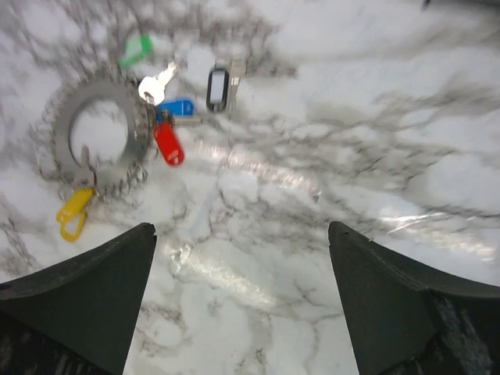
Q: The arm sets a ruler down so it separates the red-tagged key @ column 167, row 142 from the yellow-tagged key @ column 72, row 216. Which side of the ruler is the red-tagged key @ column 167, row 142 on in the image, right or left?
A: Right.
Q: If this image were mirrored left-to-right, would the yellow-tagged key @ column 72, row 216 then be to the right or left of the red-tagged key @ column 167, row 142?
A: Right.
